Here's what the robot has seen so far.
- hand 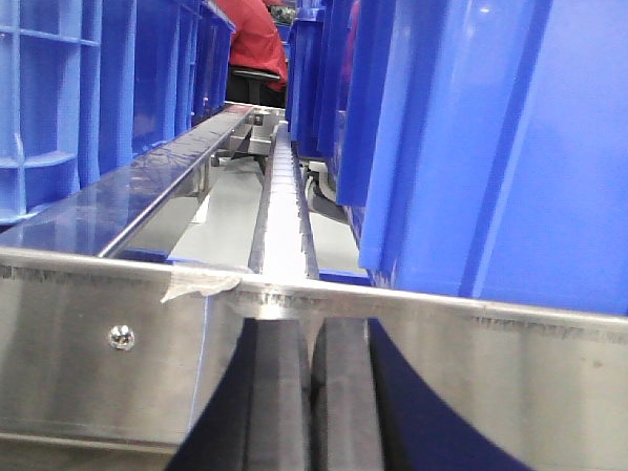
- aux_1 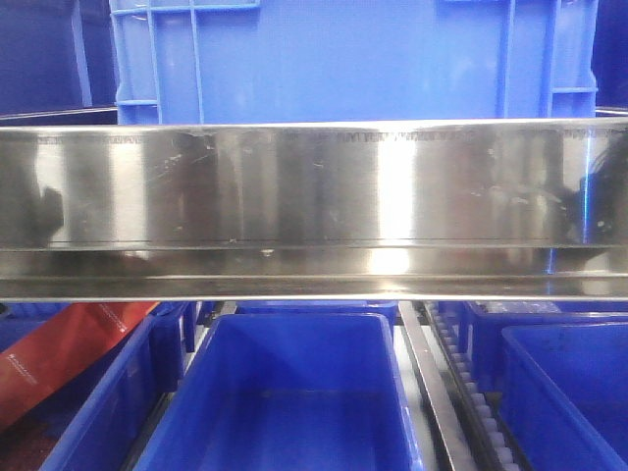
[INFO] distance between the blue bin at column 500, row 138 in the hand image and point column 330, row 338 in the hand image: 0.125 m.
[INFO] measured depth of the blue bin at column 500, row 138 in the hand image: 0.190 m.
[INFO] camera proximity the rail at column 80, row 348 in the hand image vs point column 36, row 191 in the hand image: The rail at column 80, row 348 in the hand image.
